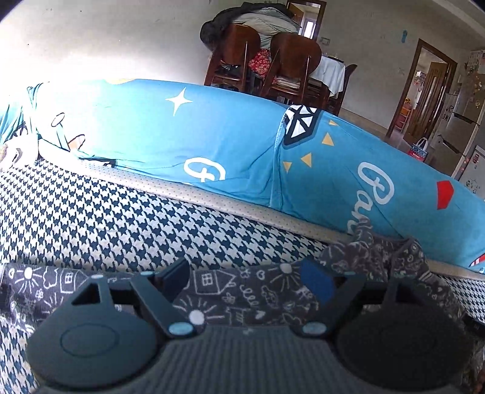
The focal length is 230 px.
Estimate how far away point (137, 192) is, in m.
0.366
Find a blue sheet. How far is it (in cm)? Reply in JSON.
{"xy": [300, 161], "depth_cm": 34.9}
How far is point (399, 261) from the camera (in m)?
0.320
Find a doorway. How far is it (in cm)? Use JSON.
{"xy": [420, 108], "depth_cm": 301.0}
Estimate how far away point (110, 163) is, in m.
0.391
